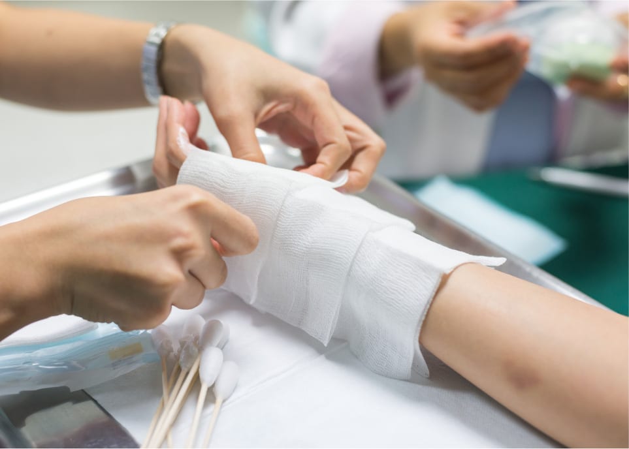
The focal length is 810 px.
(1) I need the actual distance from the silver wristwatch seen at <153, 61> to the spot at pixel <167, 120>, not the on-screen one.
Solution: about 9.7 cm
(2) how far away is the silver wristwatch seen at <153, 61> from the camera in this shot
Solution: about 55.1 cm
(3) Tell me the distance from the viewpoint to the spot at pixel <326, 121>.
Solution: about 47.6 cm
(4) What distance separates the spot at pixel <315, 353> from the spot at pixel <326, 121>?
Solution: about 13.9 cm
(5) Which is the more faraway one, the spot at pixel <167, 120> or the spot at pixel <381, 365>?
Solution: the spot at pixel <167, 120>
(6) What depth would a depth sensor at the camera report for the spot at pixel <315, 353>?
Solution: about 42.2 cm
